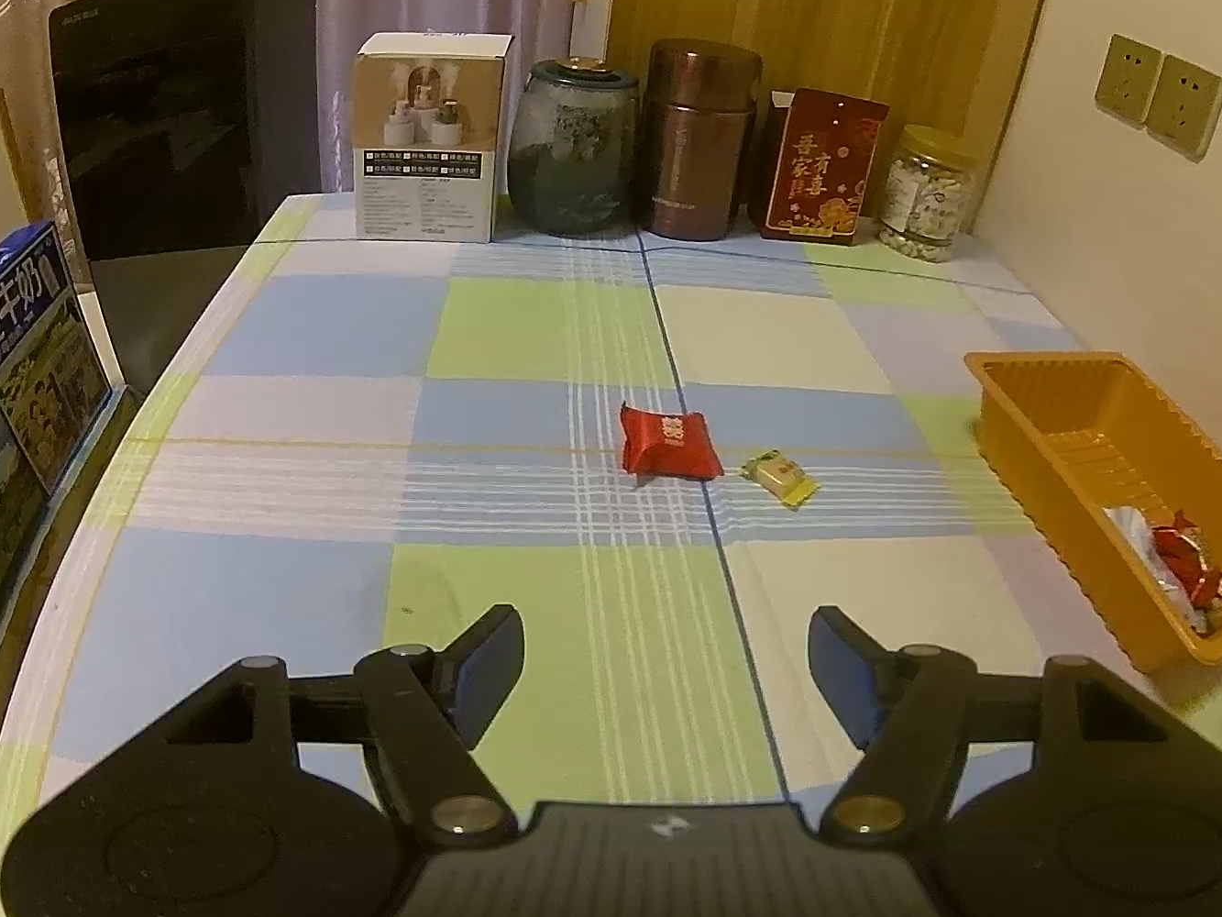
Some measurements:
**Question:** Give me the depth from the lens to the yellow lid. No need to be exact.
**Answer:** roughly 65 centimetres

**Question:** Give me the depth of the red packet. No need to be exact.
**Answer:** roughly 40 centimetres

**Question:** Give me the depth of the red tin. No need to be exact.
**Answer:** roughly 65 centimetres

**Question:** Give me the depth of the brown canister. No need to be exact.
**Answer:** roughly 61 centimetres

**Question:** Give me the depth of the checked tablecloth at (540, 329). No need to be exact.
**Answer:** roughly 52 centimetres

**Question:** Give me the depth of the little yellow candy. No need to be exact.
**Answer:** roughly 41 centimetres

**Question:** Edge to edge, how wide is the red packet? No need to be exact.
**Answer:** roughly 4 centimetres

